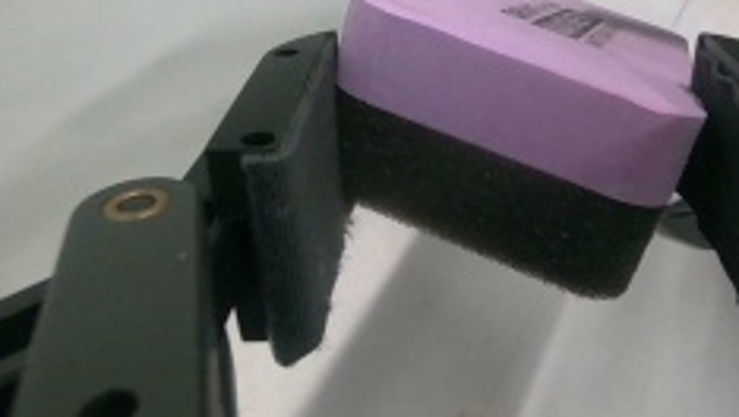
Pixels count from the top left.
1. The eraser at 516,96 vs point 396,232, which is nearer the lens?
The eraser at 516,96
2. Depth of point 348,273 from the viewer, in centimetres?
~21.3 cm
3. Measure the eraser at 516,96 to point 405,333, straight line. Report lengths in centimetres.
~12.6 cm
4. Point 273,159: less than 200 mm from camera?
Yes
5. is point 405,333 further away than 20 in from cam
No
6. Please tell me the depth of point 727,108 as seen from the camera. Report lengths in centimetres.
~9.2 cm
